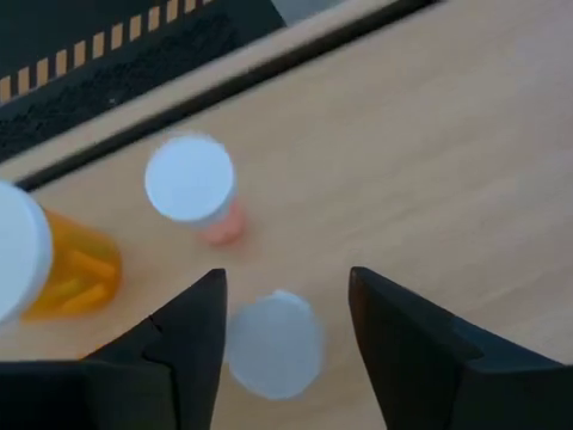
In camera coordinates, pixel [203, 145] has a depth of 10.9 centimeters.
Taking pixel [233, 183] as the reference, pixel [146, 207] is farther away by 5.9 centimeters.
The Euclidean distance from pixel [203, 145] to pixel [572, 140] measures 16.3 centimeters.
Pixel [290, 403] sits 15.3 centimeters from the camera.
